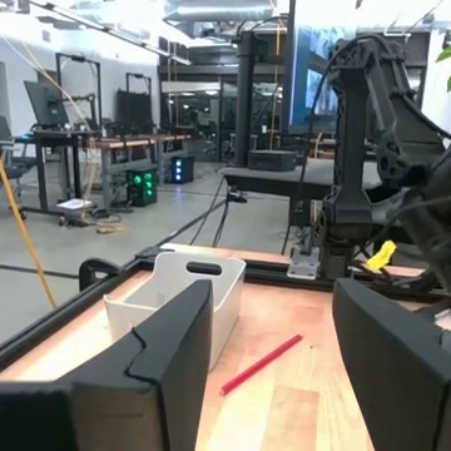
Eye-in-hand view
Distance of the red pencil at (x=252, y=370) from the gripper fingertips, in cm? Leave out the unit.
39.2
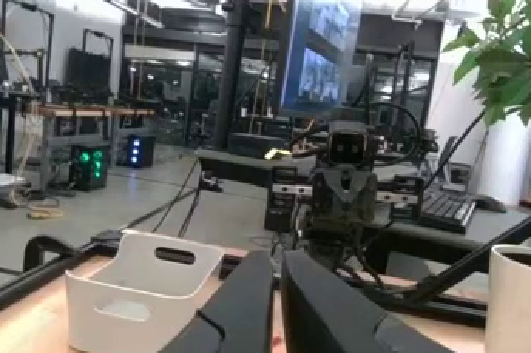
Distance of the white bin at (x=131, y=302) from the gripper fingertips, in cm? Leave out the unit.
42.9
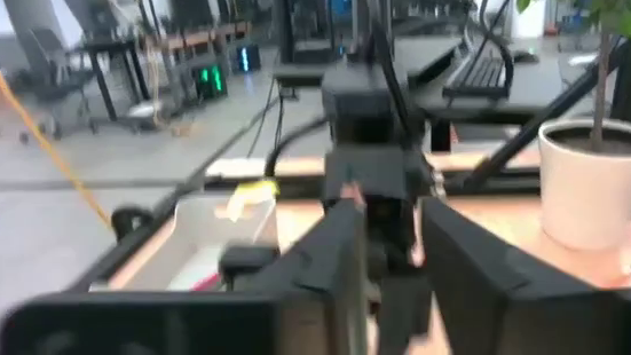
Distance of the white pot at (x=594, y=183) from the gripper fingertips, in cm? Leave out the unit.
41.1
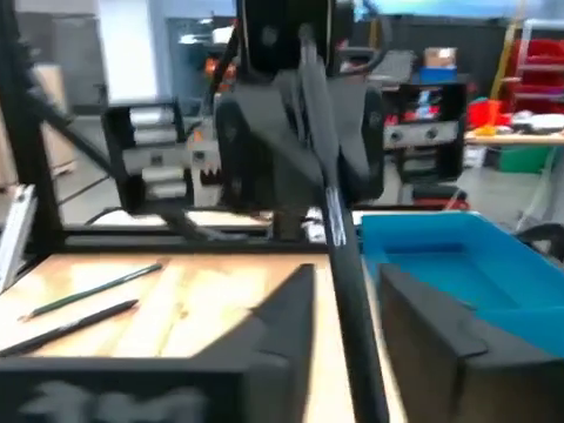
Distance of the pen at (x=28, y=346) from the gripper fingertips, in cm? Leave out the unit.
40.2
